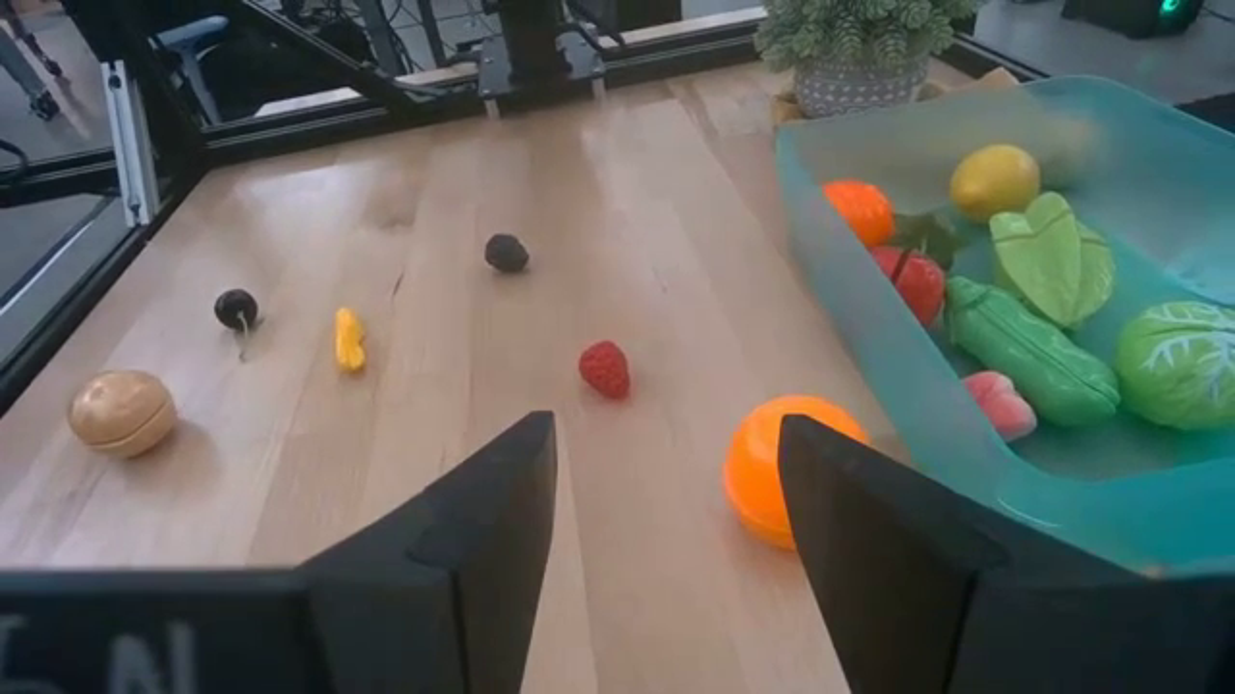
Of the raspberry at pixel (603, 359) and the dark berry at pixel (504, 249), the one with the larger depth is the dark berry.
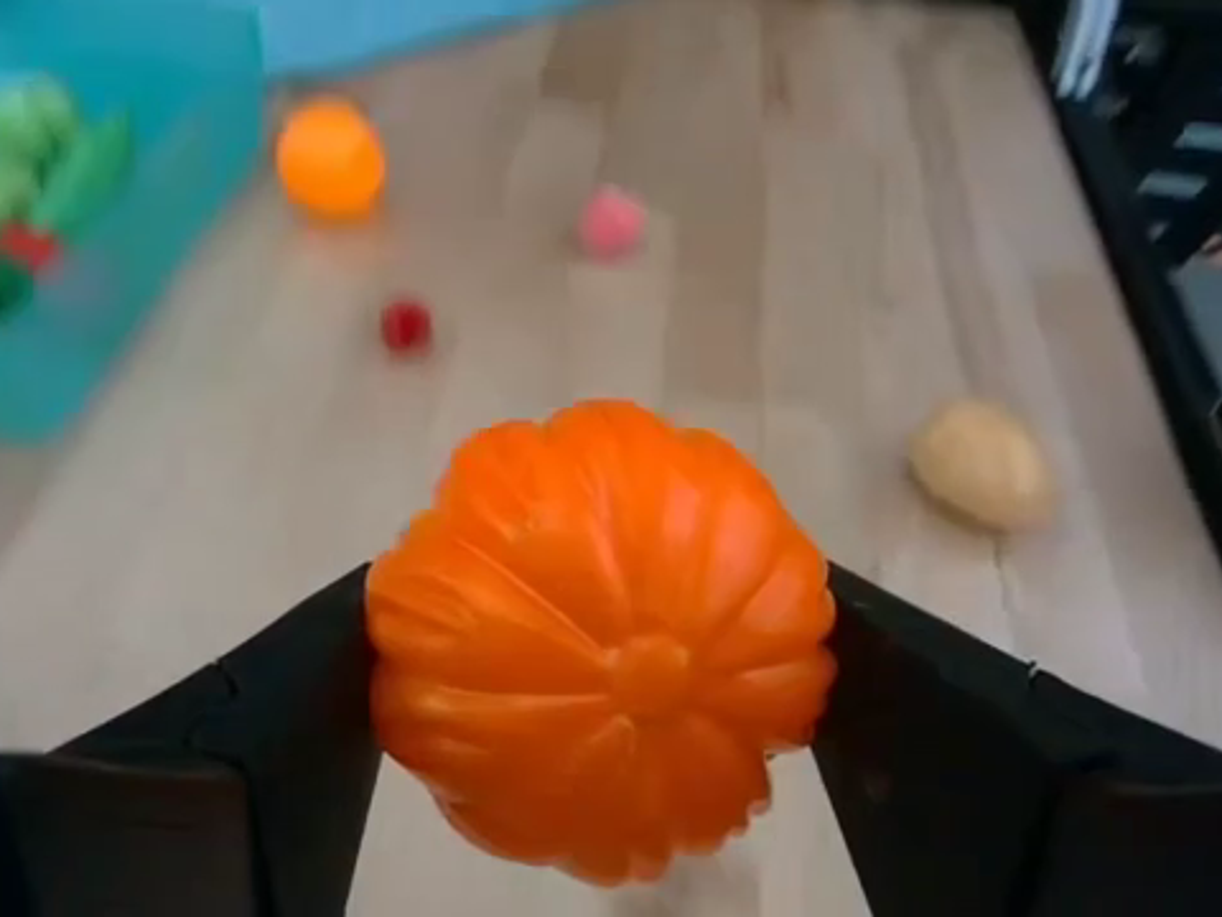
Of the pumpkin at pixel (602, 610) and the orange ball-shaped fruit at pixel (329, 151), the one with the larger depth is the orange ball-shaped fruit.
